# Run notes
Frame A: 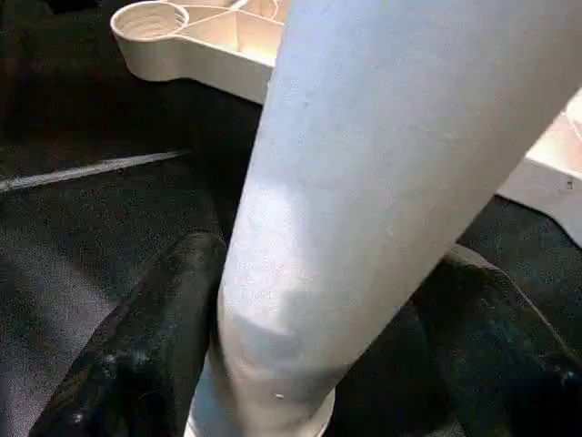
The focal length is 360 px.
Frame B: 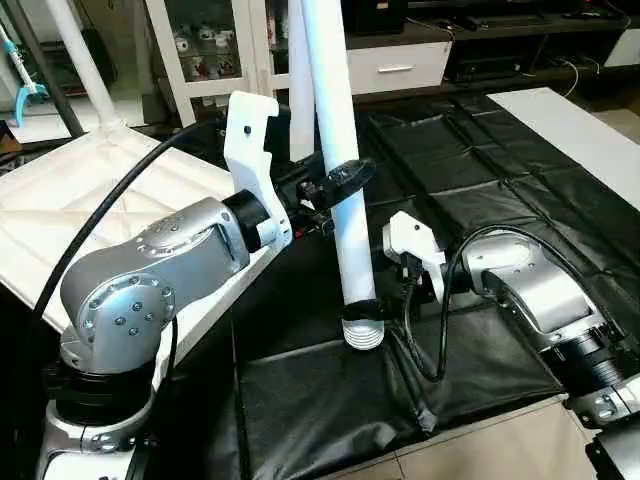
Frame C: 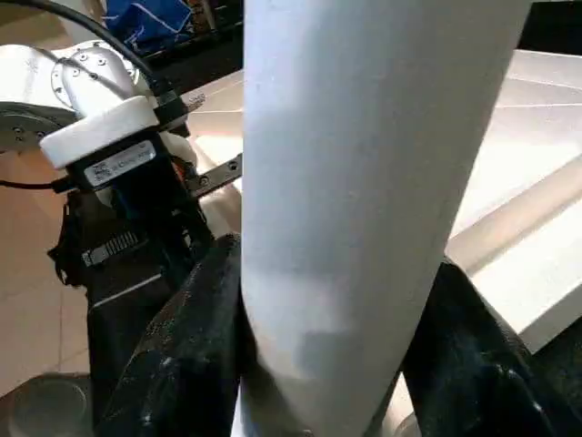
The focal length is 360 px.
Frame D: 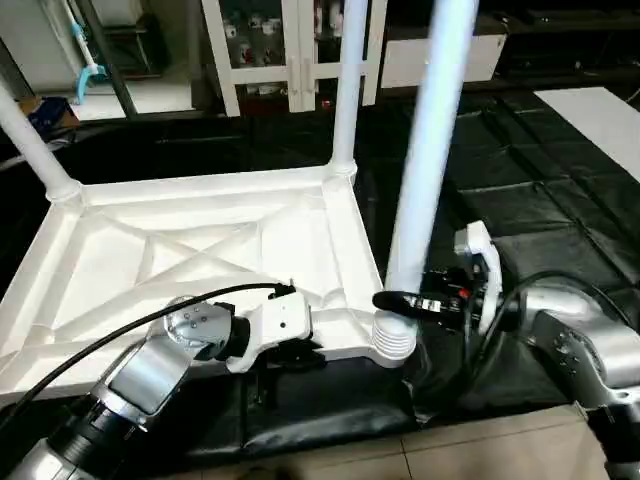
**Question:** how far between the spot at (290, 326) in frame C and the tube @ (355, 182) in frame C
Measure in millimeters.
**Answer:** 29 millimeters

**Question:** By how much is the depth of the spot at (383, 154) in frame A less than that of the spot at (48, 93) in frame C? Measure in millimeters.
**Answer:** 179 millimeters

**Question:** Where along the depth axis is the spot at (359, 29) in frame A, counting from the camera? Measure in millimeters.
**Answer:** 42 millimeters

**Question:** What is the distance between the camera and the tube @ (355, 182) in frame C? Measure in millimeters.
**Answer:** 49 millimeters

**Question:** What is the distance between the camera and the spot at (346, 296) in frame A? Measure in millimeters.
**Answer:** 63 millimeters

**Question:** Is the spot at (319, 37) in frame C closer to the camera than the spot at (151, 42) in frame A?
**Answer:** yes

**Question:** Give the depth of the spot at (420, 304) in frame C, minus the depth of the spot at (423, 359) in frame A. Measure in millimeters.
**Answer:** -102 millimeters

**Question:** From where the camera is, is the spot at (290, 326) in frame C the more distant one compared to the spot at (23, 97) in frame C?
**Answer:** no

